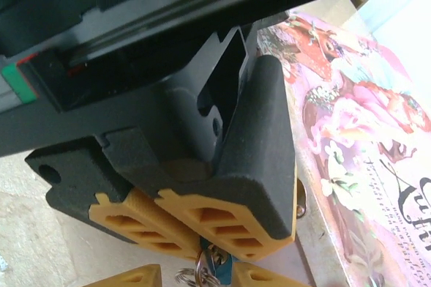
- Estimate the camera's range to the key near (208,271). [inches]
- 4.0 in.
